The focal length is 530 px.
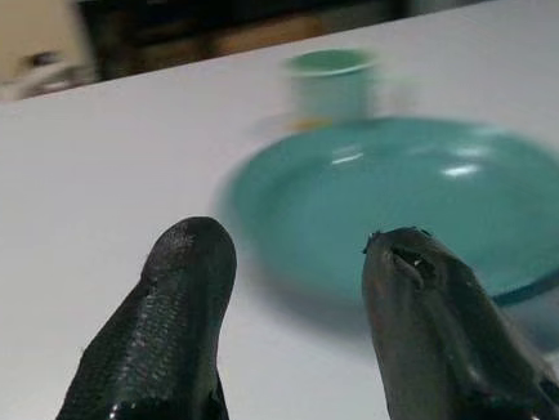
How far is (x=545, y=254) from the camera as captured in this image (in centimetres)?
28.9

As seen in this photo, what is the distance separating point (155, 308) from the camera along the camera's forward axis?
68mm

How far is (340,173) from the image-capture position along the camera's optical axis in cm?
40.6

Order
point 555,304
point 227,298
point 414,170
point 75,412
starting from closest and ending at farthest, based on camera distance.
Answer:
1. point 75,412
2. point 227,298
3. point 555,304
4. point 414,170

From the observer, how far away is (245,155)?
18.49 inches

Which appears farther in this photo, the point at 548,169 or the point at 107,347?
the point at 548,169

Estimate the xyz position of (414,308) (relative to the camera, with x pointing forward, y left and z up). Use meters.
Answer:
(0.075, -0.019, -0.014)

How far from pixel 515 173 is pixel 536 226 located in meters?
0.06

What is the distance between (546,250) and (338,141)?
0.18 m

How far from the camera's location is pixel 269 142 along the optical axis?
48.8 centimetres

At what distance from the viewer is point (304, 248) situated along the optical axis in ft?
1.09

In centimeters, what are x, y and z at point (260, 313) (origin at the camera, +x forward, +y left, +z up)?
(29.7, 1.1, -5.9)

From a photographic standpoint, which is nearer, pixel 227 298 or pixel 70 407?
pixel 70 407

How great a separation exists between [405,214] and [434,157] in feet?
0.22

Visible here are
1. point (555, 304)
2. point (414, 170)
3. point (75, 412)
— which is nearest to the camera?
point (75, 412)

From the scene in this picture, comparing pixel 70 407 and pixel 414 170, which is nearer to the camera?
pixel 70 407

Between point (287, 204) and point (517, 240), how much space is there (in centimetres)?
14.7

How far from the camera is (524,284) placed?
0.27m

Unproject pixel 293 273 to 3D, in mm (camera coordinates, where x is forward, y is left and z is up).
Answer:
(291, -7, -35)

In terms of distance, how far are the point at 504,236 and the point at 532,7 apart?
2.386ft

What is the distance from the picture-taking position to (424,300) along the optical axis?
0.07m

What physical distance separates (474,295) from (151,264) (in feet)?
0.15

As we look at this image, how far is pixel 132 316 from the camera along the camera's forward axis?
6.7 centimetres
